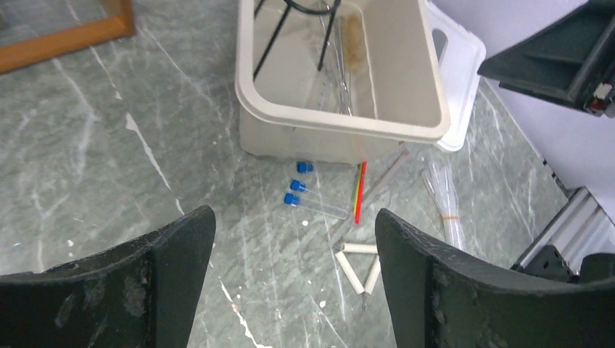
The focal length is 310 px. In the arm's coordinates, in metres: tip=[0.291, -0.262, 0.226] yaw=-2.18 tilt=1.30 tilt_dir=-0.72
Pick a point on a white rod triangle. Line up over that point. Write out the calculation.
White rod triangle: pixel (360, 264)
Where the gripper would land: (229, 262)
Error right in the image ≈ 0.160 m
Error up in the image ≈ 0.005 m
Image right, in the arm's axes = (cos(yaw), sin(yaw)) = (cos(-2.18), sin(-2.18)) = (-0.572, -0.820)
Image up, in the arm's axes = (-sin(yaw), cos(yaw)) = (0.820, -0.572)
Move = error right × image right + error up × image up = 0.160 × (-0.572, -0.820) + 0.005 × (0.820, -0.572) = (-0.087, -0.134) m
Goal = tip + move = (0.291, -0.262) + (-0.087, -0.134) = (0.204, -0.396) m
Length of the move = √((-0.087)² + (-0.134)²) = 0.160 m
Lined up already (within 0.02 m)? 0.160 ≥ 0.02, so no
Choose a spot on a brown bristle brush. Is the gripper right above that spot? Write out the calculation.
Brown bristle brush: pixel (353, 43)
Where the gripper would land: (229, 262)
Error right in the image ≈ 0.144 m
Error up in the image ≈ 0.319 m
Image right, in the arm's axes = (cos(yaw), sin(yaw)) = (cos(-2.18), sin(-2.18)) = (-0.572, -0.820)
Image up, in the arm's axes = (-sin(yaw), cos(yaw)) = (0.820, -0.572)
Move = error right × image right + error up × image up = 0.144 × (-0.572, -0.820) + 0.319 × (0.820, -0.572) = (0.179, -0.301) m
Goal = tip + move = (0.291, -0.262) + (0.179, -0.301) = (0.470, -0.563) m
Length of the move = √(0.179² + (-0.301)²) = 0.350 m
Lined up (within 0.02 m)? 0.350 ≥ 0.02, so no
